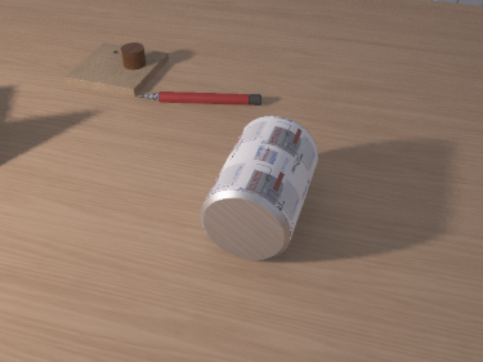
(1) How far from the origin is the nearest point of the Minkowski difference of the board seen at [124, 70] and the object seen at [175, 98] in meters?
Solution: 0.009
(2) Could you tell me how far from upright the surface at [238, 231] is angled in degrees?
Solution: 0
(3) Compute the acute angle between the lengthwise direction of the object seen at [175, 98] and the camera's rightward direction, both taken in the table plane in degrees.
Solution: 5
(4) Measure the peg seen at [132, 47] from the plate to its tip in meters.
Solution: 0.022
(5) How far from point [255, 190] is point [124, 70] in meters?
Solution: 0.335
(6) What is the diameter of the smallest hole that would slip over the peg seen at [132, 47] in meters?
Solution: 0.027
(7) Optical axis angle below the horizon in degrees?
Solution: 41
